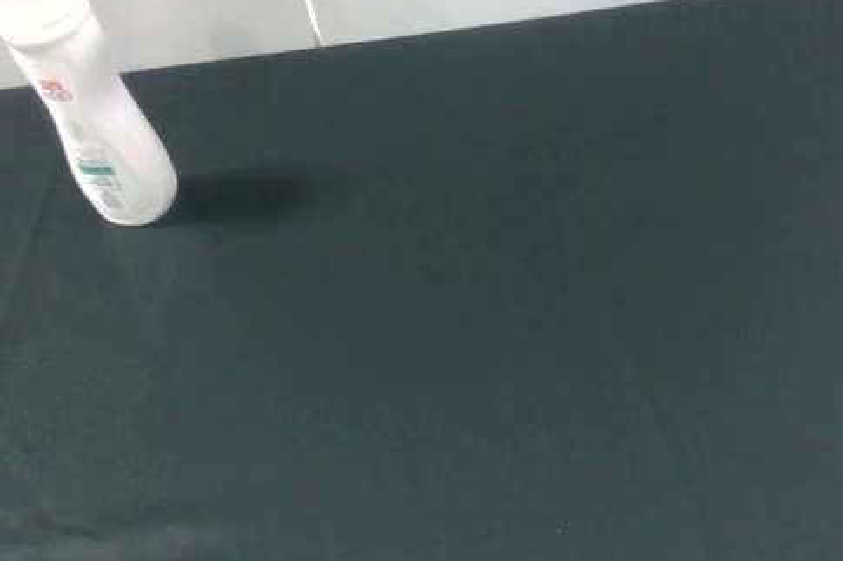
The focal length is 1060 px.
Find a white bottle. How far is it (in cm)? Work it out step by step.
Pixel: (84, 117)
Endpoints: (40, 99), (112, 62)
Apparent span = √((112 - 40)² + (99 - 62)²) = 81 px
Physical span ≈ 3.7 cm
Depth = focal length × physical span / apparent span = 1060 × 3.7 / 81 = 48.4 cm
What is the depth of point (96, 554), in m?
0.433
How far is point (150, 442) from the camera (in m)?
0.468
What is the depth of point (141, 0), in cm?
63.1
